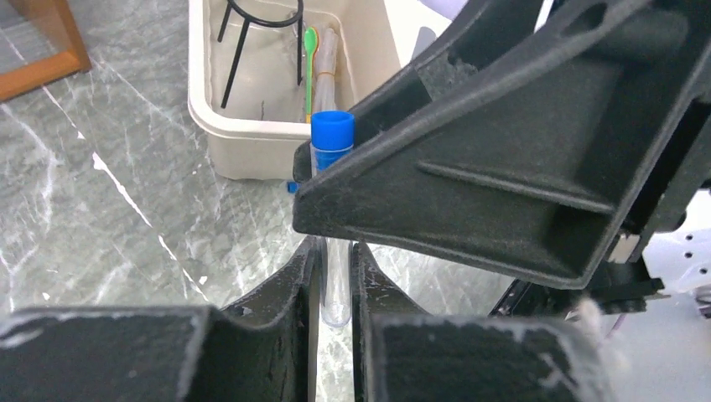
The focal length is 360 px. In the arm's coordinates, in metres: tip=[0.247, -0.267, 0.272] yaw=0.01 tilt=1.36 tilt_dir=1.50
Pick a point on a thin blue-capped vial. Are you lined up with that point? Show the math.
Thin blue-capped vial: at (332, 123)
Going straight down, the gripper lands at: (339, 245)
Error right in the picture ≈ -0.022 m
Error up in the picture ≈ 0.014 m
Picture right, in the arm's axes = (cos(yaw), sin(yaw)) = (cos(0.01), sin(0.01)) = (1.000, 0.010)
Picture up, in the arm's axes = (-sin(yaw), cos(yaw)) = (-0.010, 1.000)
Move = error right * picture right + error up * picture up = -0.022 * (1.000, 0.010) + 0.014 * (-0.010, 1.000) = (-0.022, 0.014) m
Target = tip + move = (0.247, -0.267) + (-0.022, 0.014) = (0.225, -0.253) m
Length of the move = sqrt((-0.022)^2 + 0.014^2) = 0.026 m
Lined up (within 0.02 m)? 0.026 >= 0.02, so no
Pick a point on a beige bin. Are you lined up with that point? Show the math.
Beige bin: at (255, 138)
Going straight down, the gripper lands at: (339, 245)
Error right in the picture ≈ -0.035 m
Error up in the picture ≈ 0.126 m
Picture right, in the arm's axes = (cos(yaw), sin(yaw)) = (cos(0.01), sin(0.01)) = (1.000, 0.010)
Picture up, in the arm's axes = (-sin(yaw), cos(yaw)) = (-0.010, 1.000)
Move = error right * picture right + error up * picture up = -0.035 * (1.000, 0.010) + 0.126 * (-0.010, 1.000) = (-0.036, 0.126) m
Target = tip + move = (0.247, -0.267) + (-0.036, 0.126) = (0.211, -0.141) m
Length of the move = sqrt((-0.036)^2 + 0.126^2) = 0.131 m
Lined up (within 0.02 m)? 0.131 >= 0.02, so no
